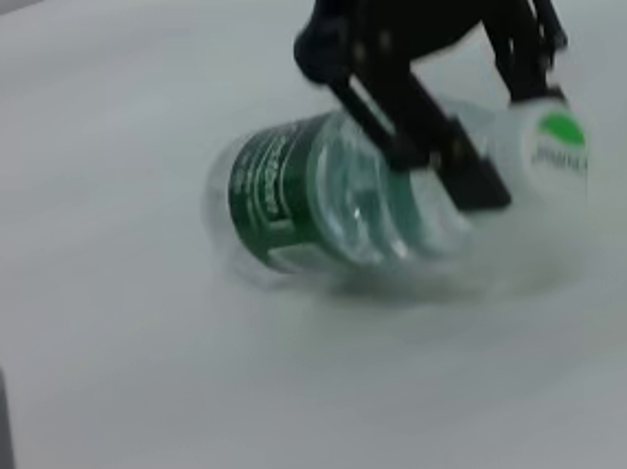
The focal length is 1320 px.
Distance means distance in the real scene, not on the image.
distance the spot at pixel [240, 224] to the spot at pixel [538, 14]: 134 millimetres.
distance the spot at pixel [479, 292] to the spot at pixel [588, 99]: 146 millimetres.
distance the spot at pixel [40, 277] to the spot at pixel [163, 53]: 227 millimetres.
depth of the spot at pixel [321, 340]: 500 millimetres.
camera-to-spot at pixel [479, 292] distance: 496 millimetres.
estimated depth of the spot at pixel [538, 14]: 450 millimetres.
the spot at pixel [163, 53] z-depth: 790 millimetres.
